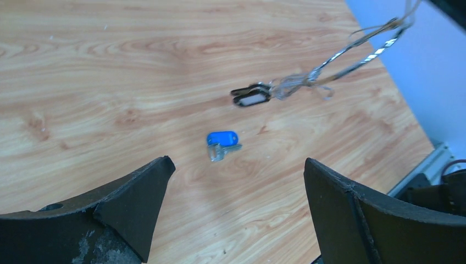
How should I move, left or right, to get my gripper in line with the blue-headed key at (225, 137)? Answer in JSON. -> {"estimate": "left"}
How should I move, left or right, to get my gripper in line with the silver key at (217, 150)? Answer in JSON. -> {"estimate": "left"}
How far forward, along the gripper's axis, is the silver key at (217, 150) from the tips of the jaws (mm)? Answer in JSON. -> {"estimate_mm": 107}
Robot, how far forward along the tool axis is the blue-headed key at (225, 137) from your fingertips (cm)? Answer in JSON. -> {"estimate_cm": 12.7}
